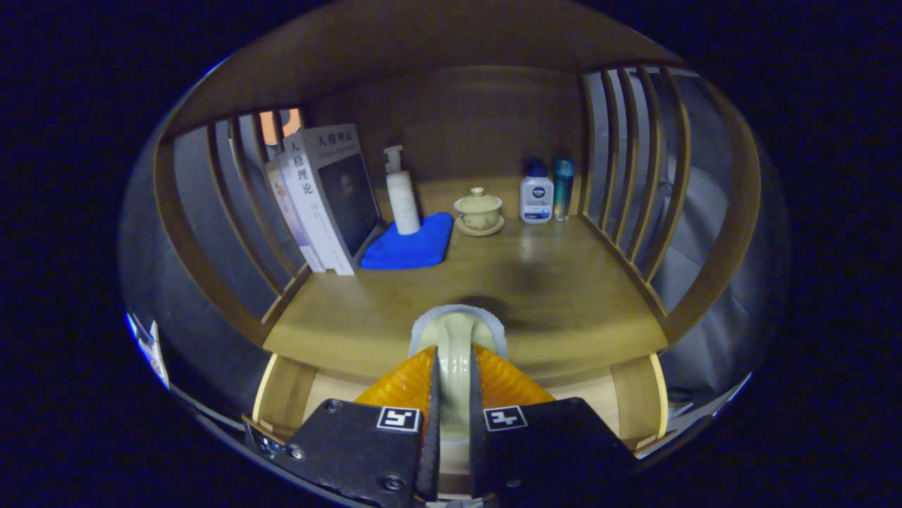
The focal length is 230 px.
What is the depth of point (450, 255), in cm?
36.1
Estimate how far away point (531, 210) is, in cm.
40.4
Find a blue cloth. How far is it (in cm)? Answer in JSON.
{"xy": [399, 251], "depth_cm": 35.1}
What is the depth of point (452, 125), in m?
0.34
